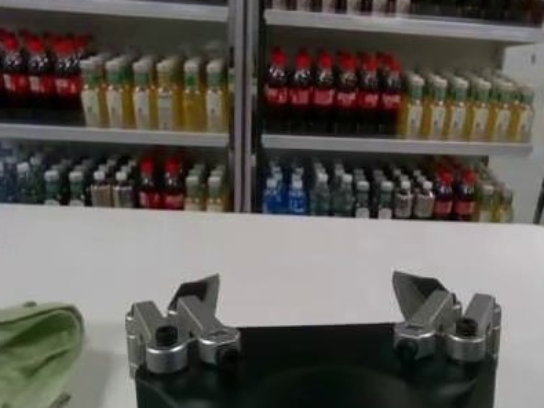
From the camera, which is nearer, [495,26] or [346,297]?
[346,297]

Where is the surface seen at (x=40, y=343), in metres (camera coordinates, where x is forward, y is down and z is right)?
(0.364, 0.107, -0.175)

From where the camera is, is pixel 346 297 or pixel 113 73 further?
pixel 113 73

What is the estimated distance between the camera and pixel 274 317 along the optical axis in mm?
428

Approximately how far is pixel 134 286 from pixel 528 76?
5.054ft

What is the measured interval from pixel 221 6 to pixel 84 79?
455 mm

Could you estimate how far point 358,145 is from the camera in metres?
1.415

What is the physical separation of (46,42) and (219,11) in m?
0.558

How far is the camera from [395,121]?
144.6cm

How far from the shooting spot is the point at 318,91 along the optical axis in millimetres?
1405

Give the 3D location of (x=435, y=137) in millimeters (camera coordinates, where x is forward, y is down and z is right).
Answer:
(1432, -215, 530)

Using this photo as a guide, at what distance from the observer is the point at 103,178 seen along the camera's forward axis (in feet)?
4.924

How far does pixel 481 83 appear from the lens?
4.580ft

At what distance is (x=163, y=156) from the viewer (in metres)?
1.621

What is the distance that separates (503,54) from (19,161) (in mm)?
1754

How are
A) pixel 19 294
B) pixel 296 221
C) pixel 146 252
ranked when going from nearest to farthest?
pixel 19 294, pixel 146 252, pixel 296 221

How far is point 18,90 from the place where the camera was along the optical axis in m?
1.416

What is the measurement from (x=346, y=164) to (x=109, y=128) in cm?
79.9

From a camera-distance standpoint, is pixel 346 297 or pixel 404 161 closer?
pixel 346 297

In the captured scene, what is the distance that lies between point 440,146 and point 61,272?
1214 mm

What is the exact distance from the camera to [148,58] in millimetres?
1478

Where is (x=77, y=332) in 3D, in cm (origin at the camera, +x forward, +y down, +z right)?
(36.9, 10.1, -15.0)

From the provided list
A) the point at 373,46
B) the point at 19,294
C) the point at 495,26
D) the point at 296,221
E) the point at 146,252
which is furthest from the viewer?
the point at 373,46
